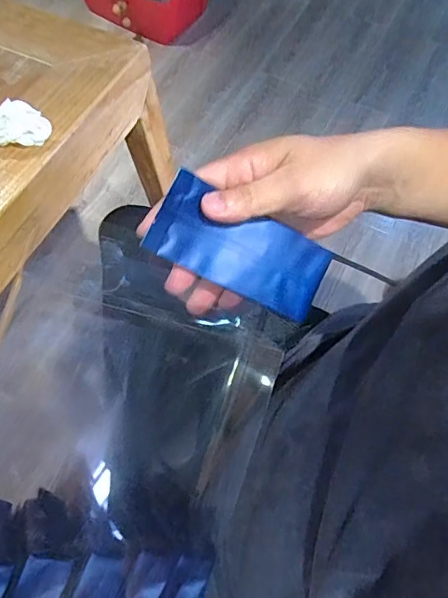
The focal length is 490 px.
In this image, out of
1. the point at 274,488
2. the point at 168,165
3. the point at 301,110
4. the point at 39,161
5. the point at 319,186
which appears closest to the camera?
the point at 319,186

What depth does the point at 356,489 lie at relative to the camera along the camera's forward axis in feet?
0.87

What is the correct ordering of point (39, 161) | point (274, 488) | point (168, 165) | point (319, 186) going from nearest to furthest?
point (319, 186) < point (274, 488) < point (39, 161) < point (168, 165)

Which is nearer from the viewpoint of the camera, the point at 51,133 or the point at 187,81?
the point at 51,133

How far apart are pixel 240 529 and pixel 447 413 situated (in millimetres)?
183

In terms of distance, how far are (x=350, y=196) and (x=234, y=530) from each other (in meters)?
0.24

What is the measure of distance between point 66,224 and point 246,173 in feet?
3.94

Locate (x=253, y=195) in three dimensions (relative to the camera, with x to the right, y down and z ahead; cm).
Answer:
(1.9, -6.5, 29.7)

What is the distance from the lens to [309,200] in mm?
299

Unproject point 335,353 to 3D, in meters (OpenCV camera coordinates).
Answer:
(0.081, 0.038, 0.349)

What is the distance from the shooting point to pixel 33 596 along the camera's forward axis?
280mm

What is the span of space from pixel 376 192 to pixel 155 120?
51.8 cm

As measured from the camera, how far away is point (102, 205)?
1.43 meters

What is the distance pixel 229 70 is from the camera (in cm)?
175.2

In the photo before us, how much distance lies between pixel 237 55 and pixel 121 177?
0.78 m

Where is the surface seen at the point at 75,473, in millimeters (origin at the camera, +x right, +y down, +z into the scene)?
(-337, 393, 1150)

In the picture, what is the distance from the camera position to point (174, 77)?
1668 mm

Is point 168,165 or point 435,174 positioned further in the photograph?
point 168,165

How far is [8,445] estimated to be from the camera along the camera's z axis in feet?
3.61

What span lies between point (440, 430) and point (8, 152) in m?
0.55

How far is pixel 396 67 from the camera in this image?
65.71 inches

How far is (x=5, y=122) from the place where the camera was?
557mm
